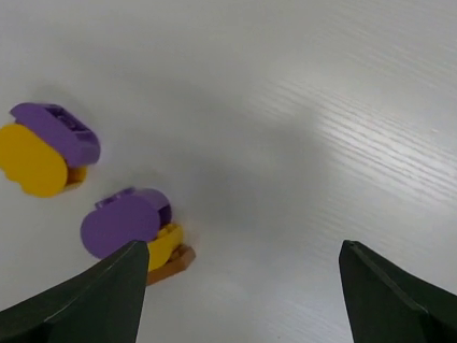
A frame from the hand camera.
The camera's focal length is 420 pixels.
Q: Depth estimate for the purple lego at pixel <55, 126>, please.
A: 29.8 centimetres
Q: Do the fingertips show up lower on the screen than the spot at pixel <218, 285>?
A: nope
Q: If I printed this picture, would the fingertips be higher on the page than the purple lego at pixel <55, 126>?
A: nope
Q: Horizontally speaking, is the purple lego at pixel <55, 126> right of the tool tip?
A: nope
